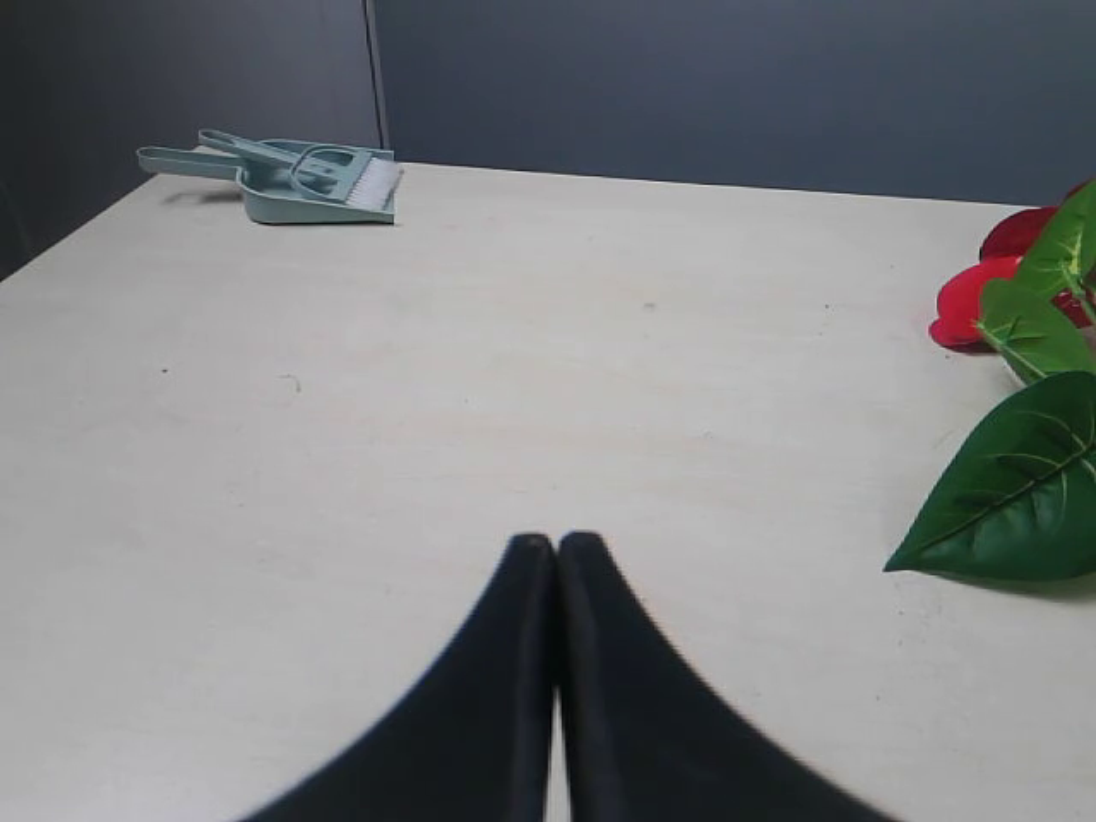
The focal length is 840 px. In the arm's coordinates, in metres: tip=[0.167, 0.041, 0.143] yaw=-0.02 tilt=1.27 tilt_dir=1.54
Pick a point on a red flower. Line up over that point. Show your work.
Red flower: pixel (1024, 485)
Spot straight below the gripper: below the image
Gap right in the image ≈ 0.192 m
Gap up in the image ≈ 0.163 m
Image right, in the arm's axes = (cos(yaw), sin(yaw)) = (cos(-0.02), sin(-0.02)) = (1.000, -0.020)
Image up, in the arm's axes = (-sin(yaw), cos(yaw)) = (0.020, 1.000)
Move = gap right × image right + gap up × image up = 0.192 × (1.000, -0.020) + 0.163 × (0.020, 1.000) = (0.195, 0.159) m
Target = tip + move = (0.167, 0.041) + (0.195, 0.159) = (0.362, 0.200) m
Distance to move = √(0.195² + 0.159²) = 0.252 m
Lined up already (within 0.02 m)? 0.252 ≥ 0.02, so no
